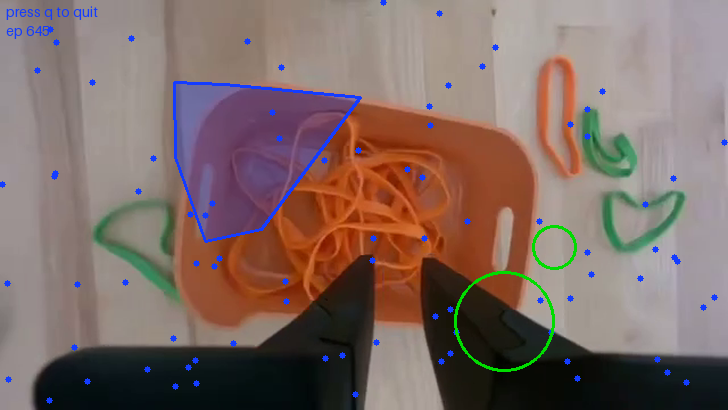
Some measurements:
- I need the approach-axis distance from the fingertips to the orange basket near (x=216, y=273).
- about 54 millimeters
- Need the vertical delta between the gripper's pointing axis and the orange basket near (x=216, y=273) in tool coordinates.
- down by 34 millimeters
